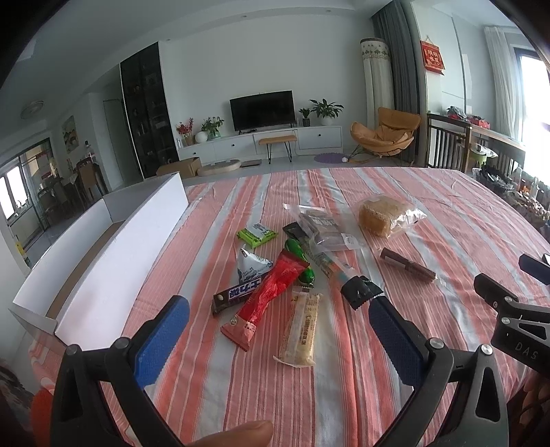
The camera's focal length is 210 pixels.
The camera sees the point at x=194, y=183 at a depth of two thousand four hundred sixty-seven millimetres.
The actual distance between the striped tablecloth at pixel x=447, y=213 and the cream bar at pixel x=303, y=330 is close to four hundred forty-six millimetres.
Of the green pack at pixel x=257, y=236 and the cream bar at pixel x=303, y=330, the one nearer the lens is the cream bar.
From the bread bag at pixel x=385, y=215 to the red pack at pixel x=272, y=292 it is two hundred twenty-five millimetres.
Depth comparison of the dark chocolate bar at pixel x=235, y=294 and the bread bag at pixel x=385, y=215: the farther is the bread bag.
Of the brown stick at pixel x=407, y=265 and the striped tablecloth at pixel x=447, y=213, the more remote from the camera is the striped tablecloth.
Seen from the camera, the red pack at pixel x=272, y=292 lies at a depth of two hundred fifty-one millimetres.
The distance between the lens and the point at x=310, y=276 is two hundred seventy-five millimetres.
